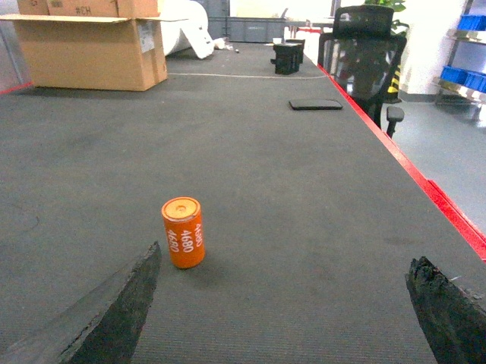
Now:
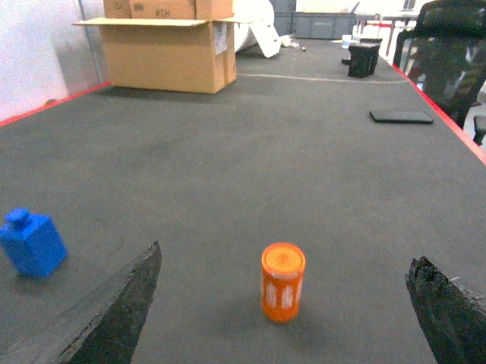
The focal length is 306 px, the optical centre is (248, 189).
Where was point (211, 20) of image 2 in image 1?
[134, 18]
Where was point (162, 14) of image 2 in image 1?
[82, 11]
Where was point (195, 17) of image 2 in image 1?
[118, 14]
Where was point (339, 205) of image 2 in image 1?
[251, 176]
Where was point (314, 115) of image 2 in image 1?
[238, 106]
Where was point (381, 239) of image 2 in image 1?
[283, 198]
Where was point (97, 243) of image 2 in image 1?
[11, 224]
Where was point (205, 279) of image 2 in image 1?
[120, 242]
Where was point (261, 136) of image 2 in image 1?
[186, 125]
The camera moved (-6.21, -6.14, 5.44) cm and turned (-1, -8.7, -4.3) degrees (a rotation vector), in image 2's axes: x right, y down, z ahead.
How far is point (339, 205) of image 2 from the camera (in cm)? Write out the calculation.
Match in image 1: (251, 176)
Lens distortion: small
Corrected for the turn = (251, 176) rotated by (1, 8.7, 4.3) degrees = (299, 172)
Disparity in x = 299 - 339 = -40 px
Pixels from centre = 299 - 248 = 51 px
Depth = (focal length * move right - pixels from centre * move ahead) / disparity = (306 * (-6.21) - 51 * 5.44) / (-40) = (-1900.26 - 277.44) / (-40) = -2177.7 / (-40) = 54.4 cm
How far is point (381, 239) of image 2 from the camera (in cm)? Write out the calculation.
Match in image 1: (283, 198)
Lens distortion: small
Corrected for the turn = (283, 198) rotated by (1, 8.7, 4.3) degrees = (331, 197)
Disparity in x = 331 - 381 = -50 px
Pixels from centre = 331 - 248 = 83 px
Depth = (focal length * move right - pixels from centre * move ahead) / disparity = (306 * (-6.21) - 83 * 5.44) / (-50) = (-1900.26 - 451.52) / (-50) = -2351.78 / (-50) = 47.0 cm
